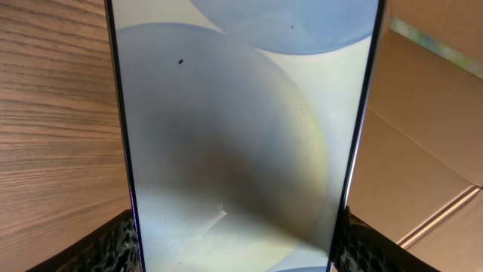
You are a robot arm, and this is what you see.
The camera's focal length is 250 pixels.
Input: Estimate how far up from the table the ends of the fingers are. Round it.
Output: 0.18 m
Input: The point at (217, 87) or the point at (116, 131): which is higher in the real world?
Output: the point at (217, 87)
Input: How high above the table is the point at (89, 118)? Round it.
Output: 0.00 m
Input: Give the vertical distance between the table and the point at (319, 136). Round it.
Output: 0.19 m
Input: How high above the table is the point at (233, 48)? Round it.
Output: 0.15 m
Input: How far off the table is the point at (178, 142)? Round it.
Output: 0.16 m
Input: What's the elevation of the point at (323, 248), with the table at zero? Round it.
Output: 0.21 m
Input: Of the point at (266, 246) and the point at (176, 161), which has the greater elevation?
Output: the point at (266, 246)
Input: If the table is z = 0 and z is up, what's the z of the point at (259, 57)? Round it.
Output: 0.16 m
